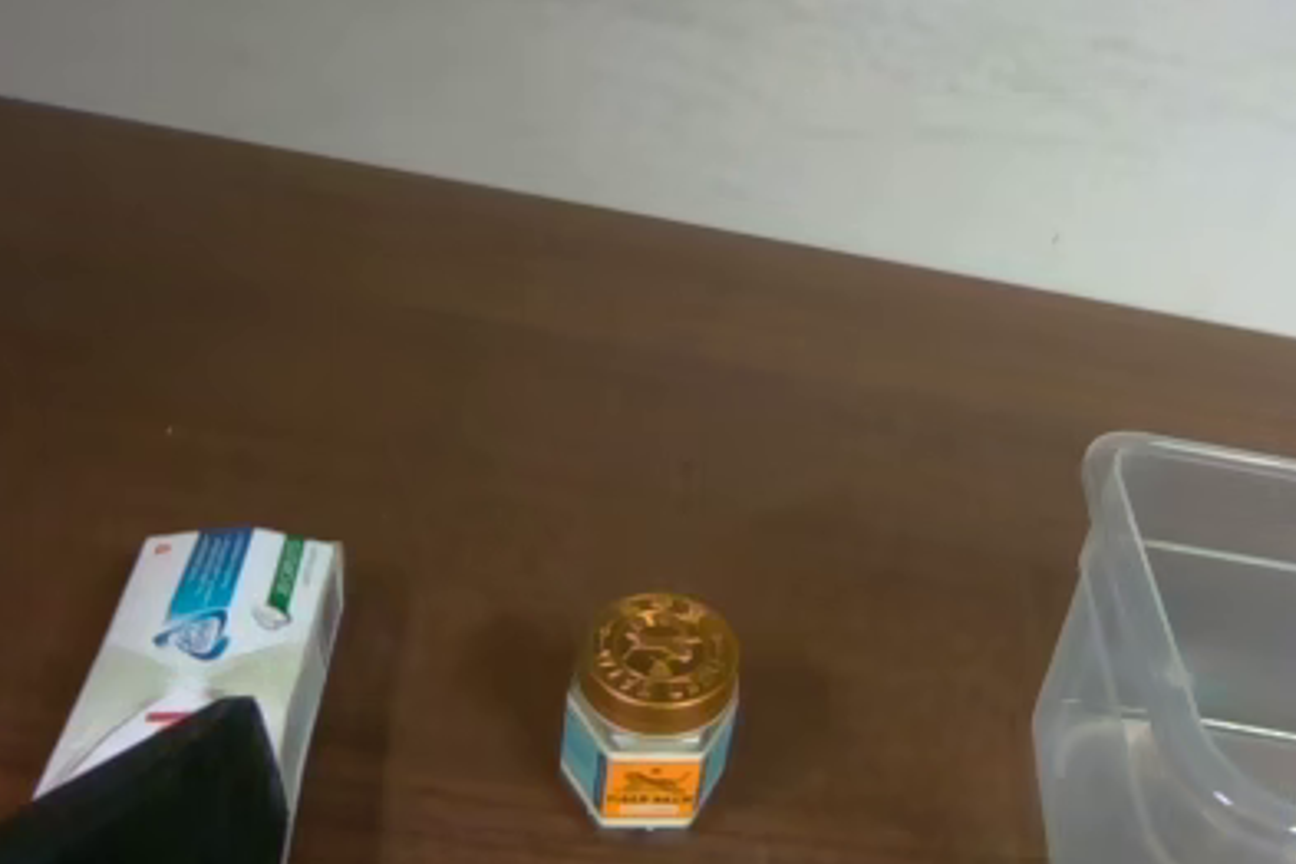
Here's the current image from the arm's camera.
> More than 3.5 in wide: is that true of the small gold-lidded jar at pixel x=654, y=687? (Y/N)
N
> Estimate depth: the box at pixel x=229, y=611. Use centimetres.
27.4 cm
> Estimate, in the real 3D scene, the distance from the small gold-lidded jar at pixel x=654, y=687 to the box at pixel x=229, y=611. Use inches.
4.5 in
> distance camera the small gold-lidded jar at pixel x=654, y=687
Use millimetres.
255 mm
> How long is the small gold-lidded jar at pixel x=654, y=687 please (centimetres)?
5.9 cm
